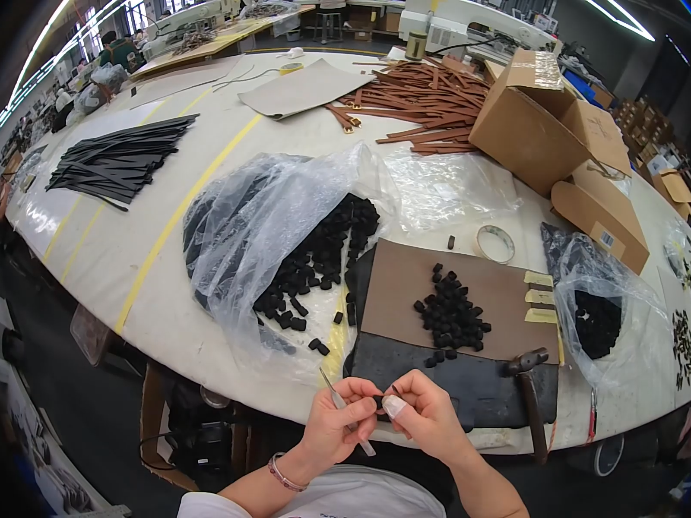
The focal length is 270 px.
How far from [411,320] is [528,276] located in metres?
0.241

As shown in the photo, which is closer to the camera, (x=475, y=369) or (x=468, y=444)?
(x=468, y=444)

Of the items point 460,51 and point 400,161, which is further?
point 460,51

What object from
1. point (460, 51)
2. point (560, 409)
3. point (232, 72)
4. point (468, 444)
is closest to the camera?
point (468, 444)

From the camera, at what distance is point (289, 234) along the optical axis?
282 mm

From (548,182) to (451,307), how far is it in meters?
0.451

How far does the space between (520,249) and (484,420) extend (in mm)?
333

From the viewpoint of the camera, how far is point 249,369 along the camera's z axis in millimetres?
278

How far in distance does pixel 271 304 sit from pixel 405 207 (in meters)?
0.280

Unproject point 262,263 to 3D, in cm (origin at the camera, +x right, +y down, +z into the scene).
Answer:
(-8.7, 0.5, 26.9)

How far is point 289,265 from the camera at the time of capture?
0.406m

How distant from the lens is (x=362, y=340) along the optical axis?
34.6 centimetres

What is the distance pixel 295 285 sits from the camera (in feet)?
1.283

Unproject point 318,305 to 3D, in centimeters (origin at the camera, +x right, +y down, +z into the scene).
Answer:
(-4.0, 6.7, 38.5)

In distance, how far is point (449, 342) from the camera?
33.4 centimetres

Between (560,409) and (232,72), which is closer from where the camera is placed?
(560,409)

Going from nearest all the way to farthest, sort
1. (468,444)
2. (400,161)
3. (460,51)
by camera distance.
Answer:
(468,444), (400,161), (460,51)

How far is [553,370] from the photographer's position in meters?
0.315

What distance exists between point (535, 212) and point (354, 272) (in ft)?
1.533

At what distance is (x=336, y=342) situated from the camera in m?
0.358

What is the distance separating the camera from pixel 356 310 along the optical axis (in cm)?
36.9

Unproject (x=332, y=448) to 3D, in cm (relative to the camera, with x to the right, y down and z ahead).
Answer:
(-1.7, 19.1, 22.0)

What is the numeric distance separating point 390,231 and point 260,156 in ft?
0.830
